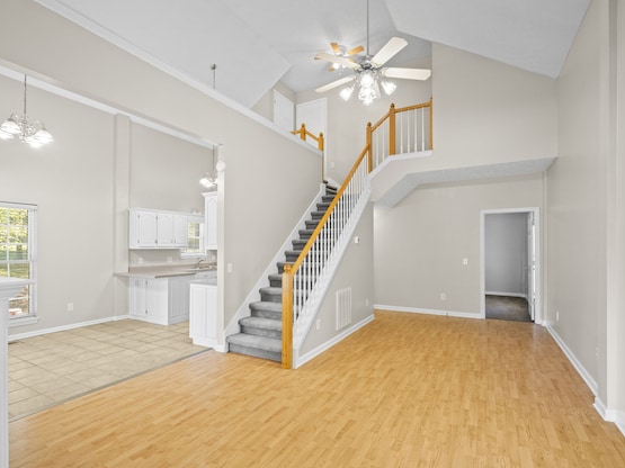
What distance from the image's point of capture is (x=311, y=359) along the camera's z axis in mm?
4298

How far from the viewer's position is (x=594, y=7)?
340cm

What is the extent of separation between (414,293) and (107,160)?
6692 millimetres

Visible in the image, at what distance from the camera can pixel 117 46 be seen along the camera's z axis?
3131mm

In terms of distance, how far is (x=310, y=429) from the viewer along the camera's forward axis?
270 centimetres

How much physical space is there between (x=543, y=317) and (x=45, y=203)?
8.77m

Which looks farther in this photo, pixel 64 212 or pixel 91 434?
pixel 64 212

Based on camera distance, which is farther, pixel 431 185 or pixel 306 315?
pixel 431 185

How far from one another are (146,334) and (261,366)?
8.03 ft

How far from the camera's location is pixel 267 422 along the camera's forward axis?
279cm

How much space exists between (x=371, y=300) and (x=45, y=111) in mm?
6457

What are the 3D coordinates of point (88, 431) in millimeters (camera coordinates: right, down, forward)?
(-1762, 1552, 2590)

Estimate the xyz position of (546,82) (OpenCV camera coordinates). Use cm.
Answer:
(353, -229, 524)

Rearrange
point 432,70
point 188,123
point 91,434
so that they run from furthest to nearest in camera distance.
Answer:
point 432,70 > point 188,123 > point 91,434

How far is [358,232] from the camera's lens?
5.80 meters

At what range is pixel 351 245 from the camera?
216 inches

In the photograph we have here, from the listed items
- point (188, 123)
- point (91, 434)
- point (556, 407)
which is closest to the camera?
point (91, 434)

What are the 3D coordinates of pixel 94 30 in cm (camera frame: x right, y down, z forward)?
(-195, -181, 292)

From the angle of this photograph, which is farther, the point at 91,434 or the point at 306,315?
the point at 306,315

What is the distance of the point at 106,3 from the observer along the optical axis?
14.1ft

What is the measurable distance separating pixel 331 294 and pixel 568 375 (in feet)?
9.37

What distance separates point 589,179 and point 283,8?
5.04 m

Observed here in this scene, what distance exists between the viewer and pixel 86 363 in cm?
402
